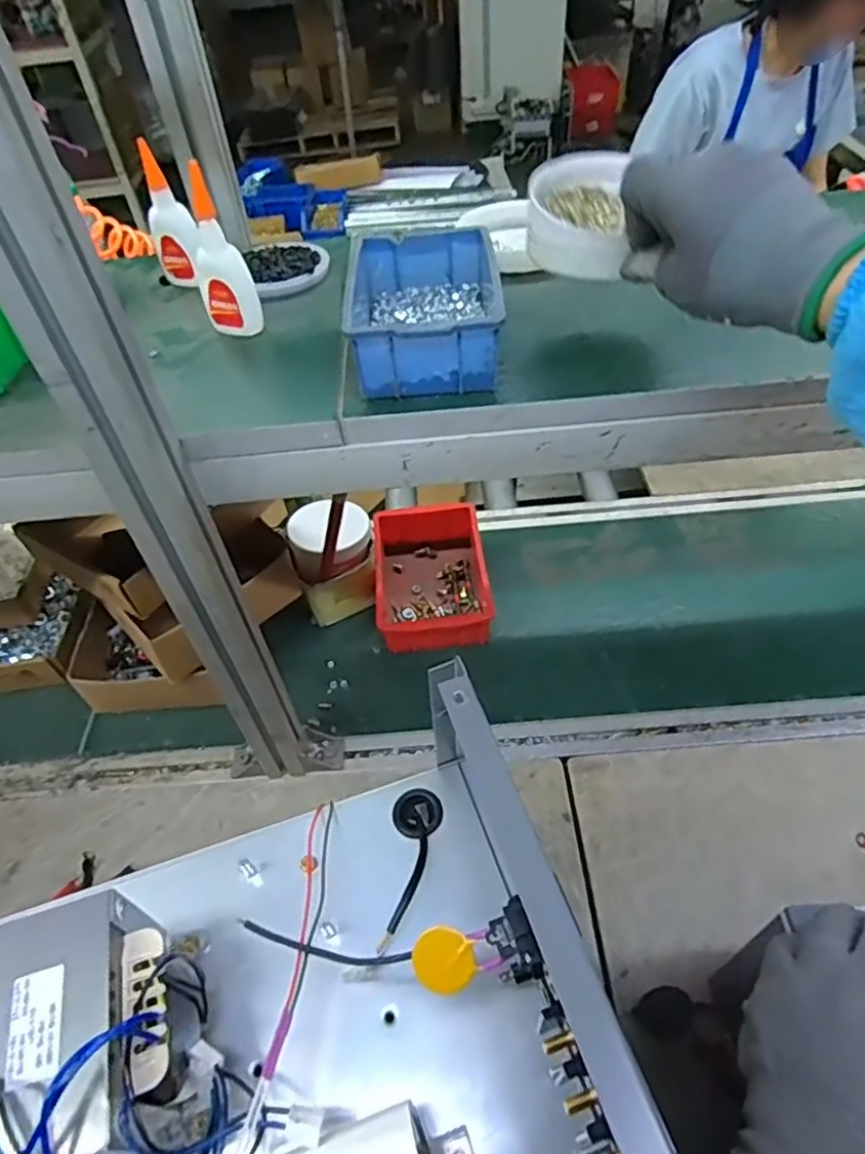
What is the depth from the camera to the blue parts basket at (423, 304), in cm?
46.3
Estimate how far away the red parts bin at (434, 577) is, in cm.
83.8
